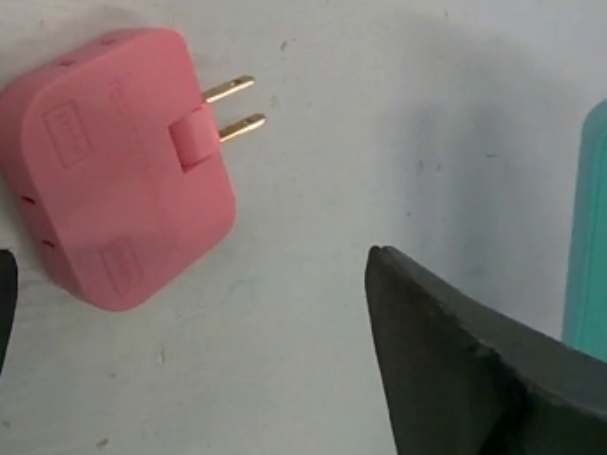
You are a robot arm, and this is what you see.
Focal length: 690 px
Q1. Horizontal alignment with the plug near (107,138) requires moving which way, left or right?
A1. Left

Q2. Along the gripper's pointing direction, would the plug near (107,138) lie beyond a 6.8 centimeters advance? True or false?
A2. False

